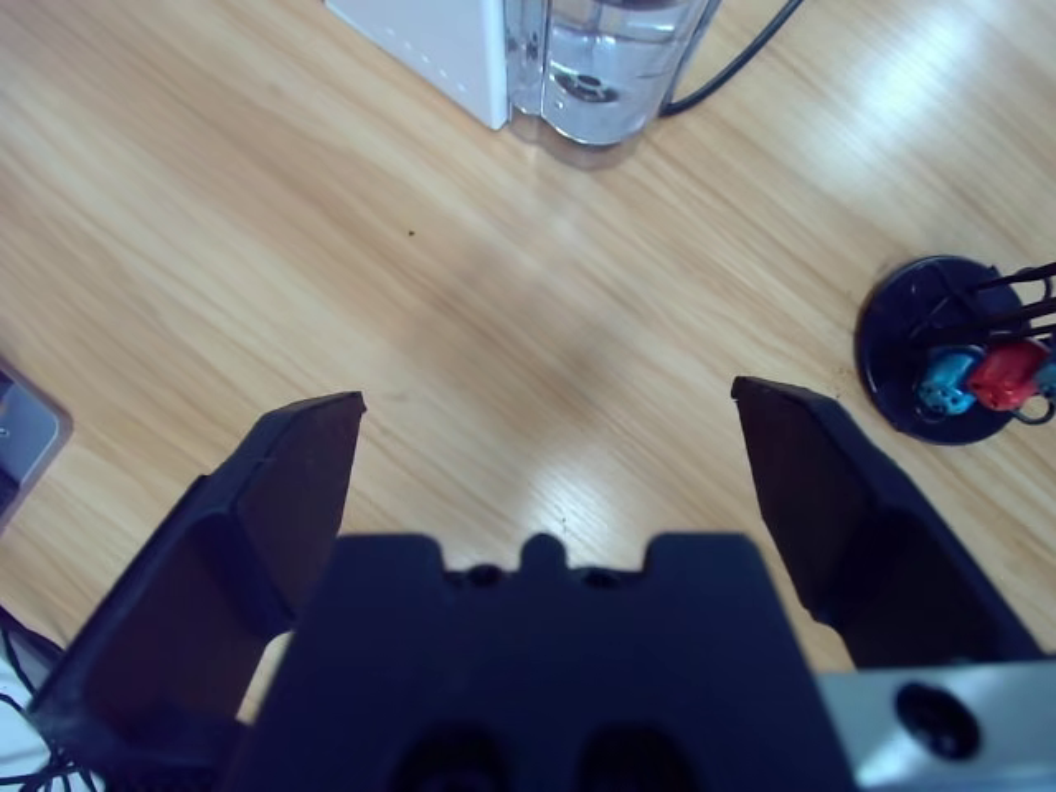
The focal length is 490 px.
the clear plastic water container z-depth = 8.2 in.
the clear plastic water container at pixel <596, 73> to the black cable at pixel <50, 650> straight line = 16.0 in.
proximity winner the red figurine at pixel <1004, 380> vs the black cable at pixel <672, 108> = The red figurine.
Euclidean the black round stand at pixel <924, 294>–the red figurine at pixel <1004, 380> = 3.2 in.
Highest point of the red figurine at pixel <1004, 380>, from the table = 3.2 in.
